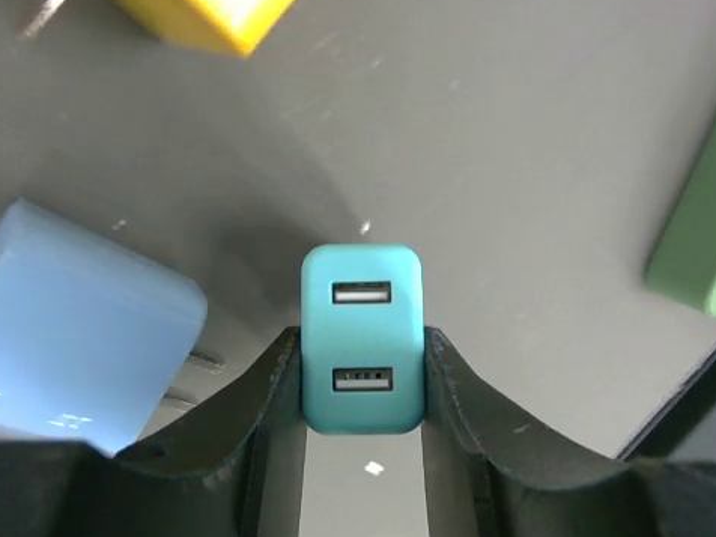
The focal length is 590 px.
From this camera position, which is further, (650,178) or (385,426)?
(650,178)

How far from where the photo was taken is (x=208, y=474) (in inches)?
2.54

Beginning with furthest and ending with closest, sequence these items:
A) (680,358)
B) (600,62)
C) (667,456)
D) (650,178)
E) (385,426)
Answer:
1. (667,456)
2. (680,358)
3. (650,178)
4. (600,62)
5. (385,426)

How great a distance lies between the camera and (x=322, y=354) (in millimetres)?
130

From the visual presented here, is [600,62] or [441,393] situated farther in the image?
[600,62]

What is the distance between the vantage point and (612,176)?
0.214 meters

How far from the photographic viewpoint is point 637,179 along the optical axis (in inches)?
8.70

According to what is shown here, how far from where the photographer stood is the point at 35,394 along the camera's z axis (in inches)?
4.55

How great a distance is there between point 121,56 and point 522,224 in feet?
0.441

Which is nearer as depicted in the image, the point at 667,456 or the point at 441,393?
the point at 441,393

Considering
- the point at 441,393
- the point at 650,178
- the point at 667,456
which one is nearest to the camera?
the point at 441,393

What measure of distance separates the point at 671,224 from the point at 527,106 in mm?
94

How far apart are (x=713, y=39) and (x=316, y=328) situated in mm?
189

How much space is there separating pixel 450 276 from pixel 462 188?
2.9cm

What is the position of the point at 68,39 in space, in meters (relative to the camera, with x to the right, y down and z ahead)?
(-0.060, -0.047, 0.120)

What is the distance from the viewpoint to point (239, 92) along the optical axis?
14.0 cm

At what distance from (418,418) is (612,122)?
0.135m

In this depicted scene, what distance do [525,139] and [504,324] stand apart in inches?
2.66

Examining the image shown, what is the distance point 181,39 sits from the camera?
0.359 feet

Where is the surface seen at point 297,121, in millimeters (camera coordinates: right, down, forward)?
(-15, -37, 149)

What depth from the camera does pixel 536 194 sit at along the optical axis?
198 millimetres

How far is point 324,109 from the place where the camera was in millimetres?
151

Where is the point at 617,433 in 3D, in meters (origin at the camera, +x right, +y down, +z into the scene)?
(0.126, 0.080, 0.283)
